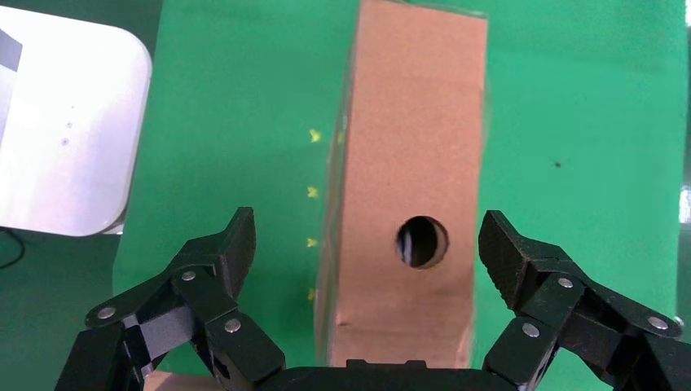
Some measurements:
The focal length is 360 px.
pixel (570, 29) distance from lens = 14.5 in
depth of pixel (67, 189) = 14.1 in
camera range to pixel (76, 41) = 14.4 in
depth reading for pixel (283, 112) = 14.2 in
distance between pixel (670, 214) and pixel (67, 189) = 24.0 in
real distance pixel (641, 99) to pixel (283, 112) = 14.5 in
